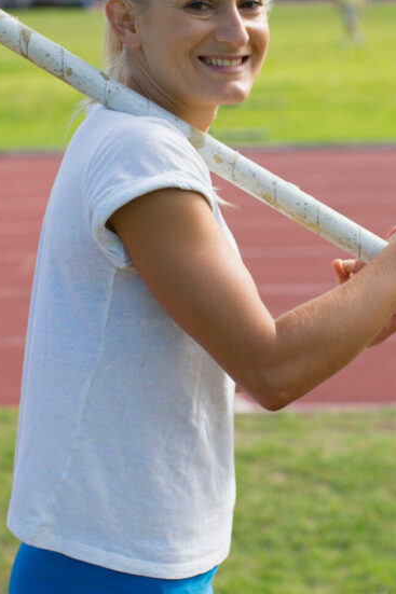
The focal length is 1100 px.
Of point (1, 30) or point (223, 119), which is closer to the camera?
point (1, 30)

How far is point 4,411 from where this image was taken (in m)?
4.94

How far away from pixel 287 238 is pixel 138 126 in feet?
22.8

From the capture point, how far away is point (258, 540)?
12.5 ft

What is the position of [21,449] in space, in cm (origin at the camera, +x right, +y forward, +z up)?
(-25, 159, -22)

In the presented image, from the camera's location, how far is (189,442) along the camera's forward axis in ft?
4.96

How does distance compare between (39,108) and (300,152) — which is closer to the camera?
(300,152)

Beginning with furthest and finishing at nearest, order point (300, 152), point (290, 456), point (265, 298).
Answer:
point (300, 152) → point (265, 298) → point (290, 456)

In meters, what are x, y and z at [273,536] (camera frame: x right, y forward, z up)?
(0.26, 3.81, -0.81)

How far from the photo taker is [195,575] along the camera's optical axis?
1.55 metres

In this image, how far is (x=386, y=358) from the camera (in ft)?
18.7

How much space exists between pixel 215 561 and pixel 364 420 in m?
3.30

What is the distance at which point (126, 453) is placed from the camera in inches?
58.3

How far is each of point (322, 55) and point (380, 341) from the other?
18.6 m

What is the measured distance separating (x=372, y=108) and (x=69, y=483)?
13.9 metres

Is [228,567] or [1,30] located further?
[228,567]

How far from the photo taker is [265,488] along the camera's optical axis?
4.15 m

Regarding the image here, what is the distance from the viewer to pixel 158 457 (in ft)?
4.88

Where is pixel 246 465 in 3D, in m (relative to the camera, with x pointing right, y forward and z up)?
(0.19, 4.36, -0.65)

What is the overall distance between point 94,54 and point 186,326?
17.7 metres

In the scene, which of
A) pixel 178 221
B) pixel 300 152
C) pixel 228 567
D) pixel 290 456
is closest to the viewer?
pixel 178 221

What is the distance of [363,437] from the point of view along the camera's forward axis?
4609 mm

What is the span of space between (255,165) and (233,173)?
54 millimetres
